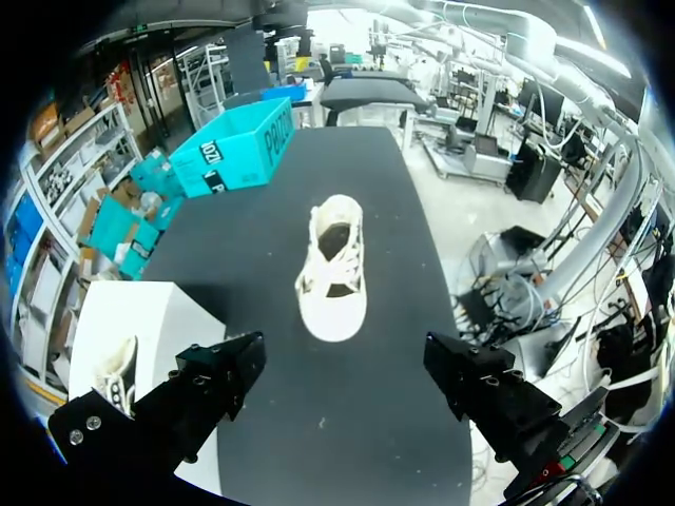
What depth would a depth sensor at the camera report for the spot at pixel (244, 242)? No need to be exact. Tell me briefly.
It's 0.43 m away.

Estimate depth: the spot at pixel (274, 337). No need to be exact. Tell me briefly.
Its depth is about 0.32 m.

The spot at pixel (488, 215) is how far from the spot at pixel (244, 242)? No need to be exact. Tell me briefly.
It's about 1.80 m.

